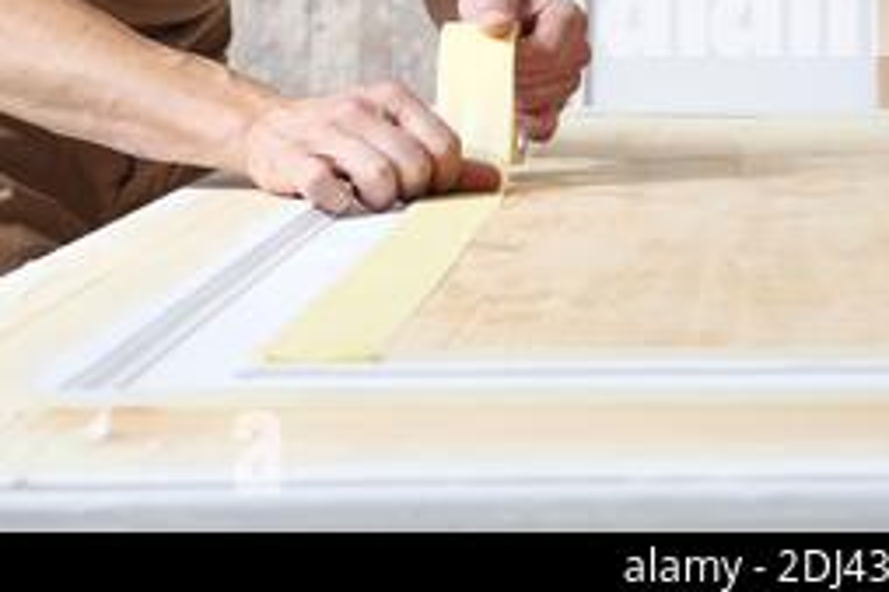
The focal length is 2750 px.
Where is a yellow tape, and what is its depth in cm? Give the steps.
Location: (421, 225)
Endpoints: (334, 362), (516, 40)
Size in pixels = √((516 − 334)² + (362 − 40)²) = 370 px
Real size ≈ 20.0 cm
Depth = focal length × real size / size in pixels = 2750 × 20.0 / 370 = 148.6 cm
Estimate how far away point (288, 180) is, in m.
1.656
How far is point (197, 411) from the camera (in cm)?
118.8
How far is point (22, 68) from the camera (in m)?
1.709
